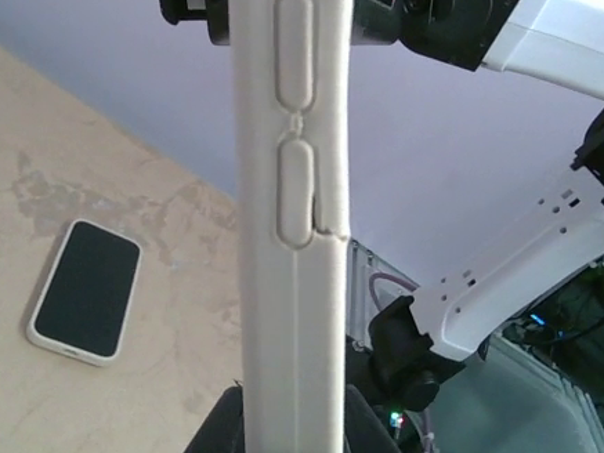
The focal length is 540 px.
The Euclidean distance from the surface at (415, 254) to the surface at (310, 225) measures 82.7 cm.
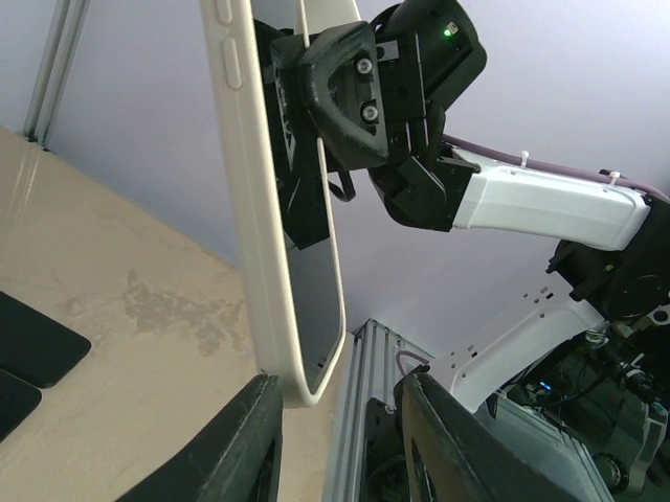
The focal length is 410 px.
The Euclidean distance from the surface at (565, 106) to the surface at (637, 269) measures 38.1 cm.
